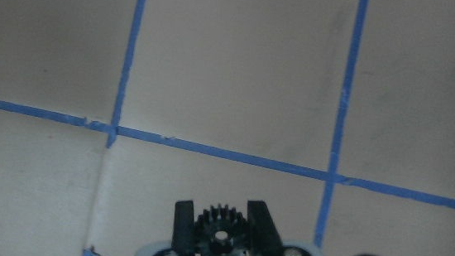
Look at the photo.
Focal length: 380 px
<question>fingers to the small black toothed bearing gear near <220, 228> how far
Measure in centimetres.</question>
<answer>approx. 1.3 centimetres</answer>
